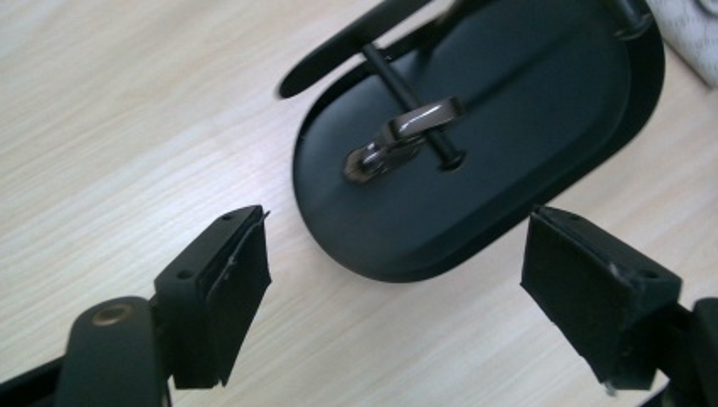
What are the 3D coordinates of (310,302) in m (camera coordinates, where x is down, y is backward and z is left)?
(0.073, -0.270, 0.036)

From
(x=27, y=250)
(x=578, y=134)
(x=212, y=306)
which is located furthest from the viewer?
(x=578, y=134)

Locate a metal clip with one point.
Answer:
[405,134]

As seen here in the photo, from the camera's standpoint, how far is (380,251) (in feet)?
0.904

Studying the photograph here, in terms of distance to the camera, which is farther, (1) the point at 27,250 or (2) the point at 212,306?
(1) the point at 27,250

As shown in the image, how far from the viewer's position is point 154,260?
0.847 ft

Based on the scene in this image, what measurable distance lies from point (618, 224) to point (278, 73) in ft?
0.964

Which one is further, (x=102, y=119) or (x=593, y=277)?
(x=102, y=119)

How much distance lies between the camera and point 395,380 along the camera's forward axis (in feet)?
0.913

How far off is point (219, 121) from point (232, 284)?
0.213 metres

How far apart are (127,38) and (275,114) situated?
114 mm

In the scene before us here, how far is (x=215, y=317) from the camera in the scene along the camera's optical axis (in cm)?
7.0

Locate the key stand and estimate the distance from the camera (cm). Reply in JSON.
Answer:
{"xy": [542, 170], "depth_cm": 28.8}

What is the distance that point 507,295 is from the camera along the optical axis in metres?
0.287

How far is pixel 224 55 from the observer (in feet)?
0.861

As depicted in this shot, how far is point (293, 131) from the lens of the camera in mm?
268

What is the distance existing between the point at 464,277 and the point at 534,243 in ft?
0.652

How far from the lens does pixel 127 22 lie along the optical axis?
25.5cm

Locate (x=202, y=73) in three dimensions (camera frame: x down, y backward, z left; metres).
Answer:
(-0.093, -0.261, 0.112)
